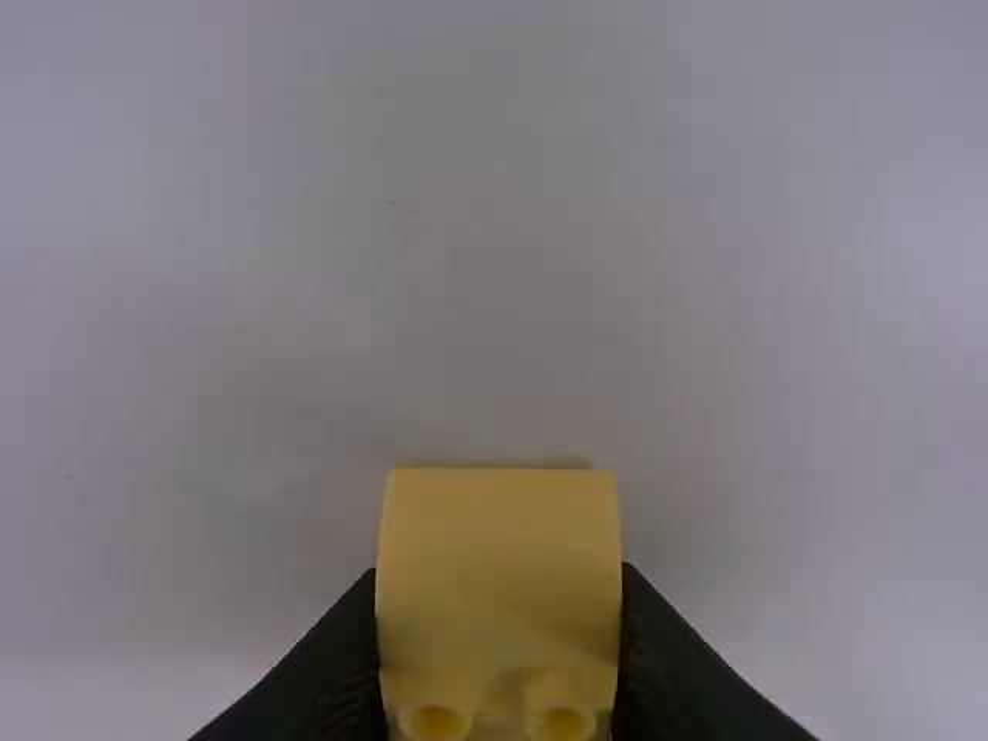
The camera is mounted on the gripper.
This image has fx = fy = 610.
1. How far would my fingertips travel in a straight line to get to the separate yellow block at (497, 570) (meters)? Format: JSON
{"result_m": 0.017}
